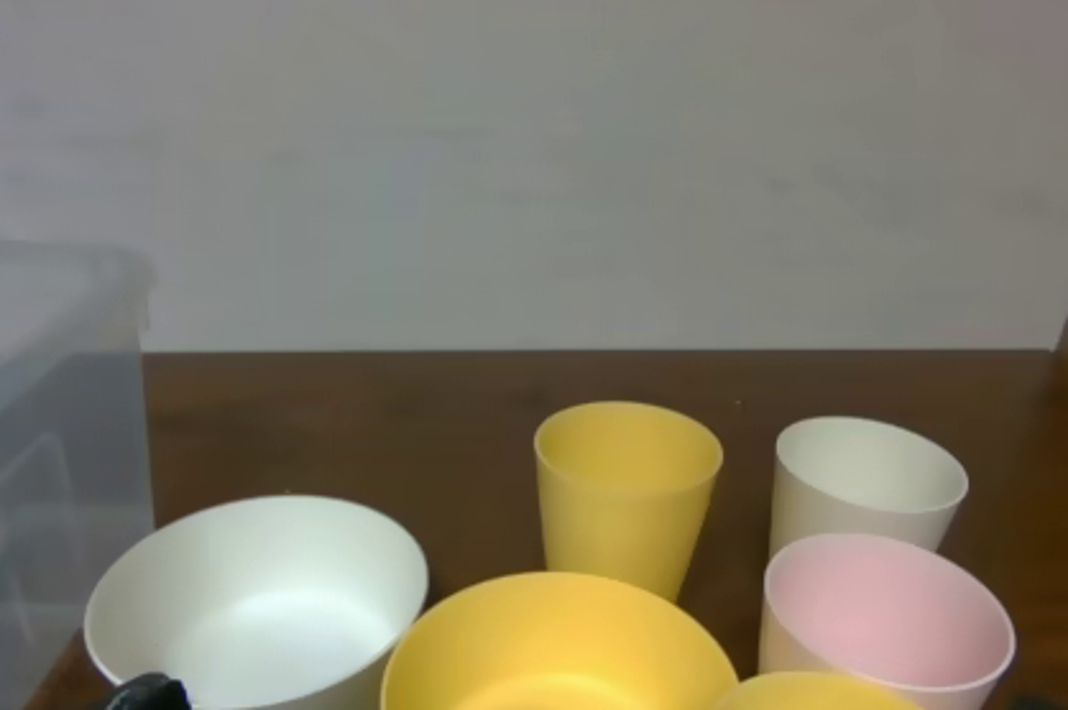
Grasp planning: width of the cups @ x=627, y=494?
Answer:
7.0 centimeters.
Estimate depth: the cups @ x=627, y=494.
Answer:
31.1 centimeters.
